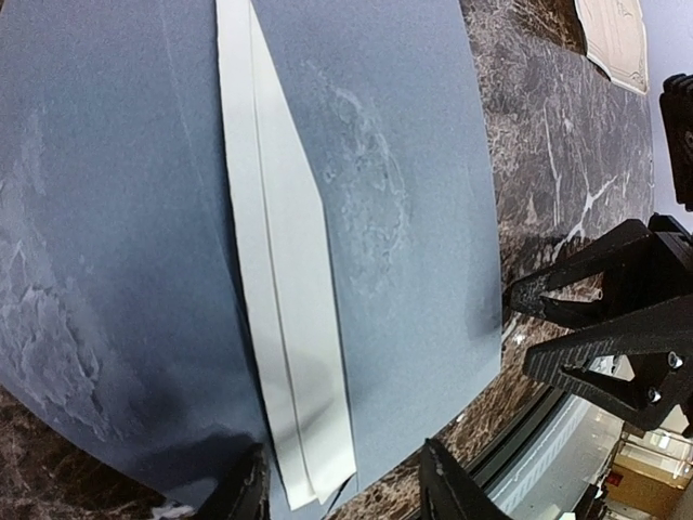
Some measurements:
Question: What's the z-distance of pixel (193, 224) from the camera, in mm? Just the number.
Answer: 81

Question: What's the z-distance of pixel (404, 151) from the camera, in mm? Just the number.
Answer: 114

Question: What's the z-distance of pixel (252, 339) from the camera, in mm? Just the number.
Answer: 93

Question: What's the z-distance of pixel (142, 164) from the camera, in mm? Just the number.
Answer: 72

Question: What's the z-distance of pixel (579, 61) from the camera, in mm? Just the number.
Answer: 203

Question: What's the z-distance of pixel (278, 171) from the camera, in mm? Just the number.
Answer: 90

